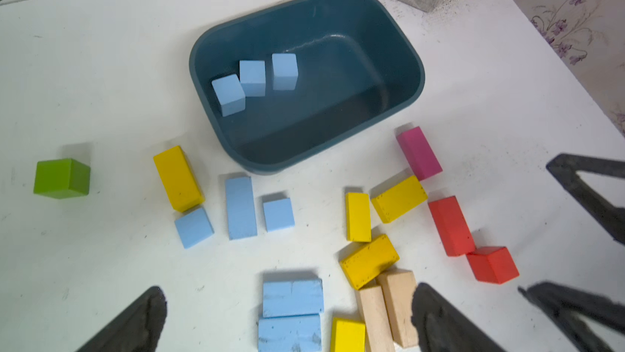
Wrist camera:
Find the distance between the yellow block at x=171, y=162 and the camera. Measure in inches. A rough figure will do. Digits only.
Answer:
10
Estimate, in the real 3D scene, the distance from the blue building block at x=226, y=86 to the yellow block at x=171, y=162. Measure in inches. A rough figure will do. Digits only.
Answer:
4
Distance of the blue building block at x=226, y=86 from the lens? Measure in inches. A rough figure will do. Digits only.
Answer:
11
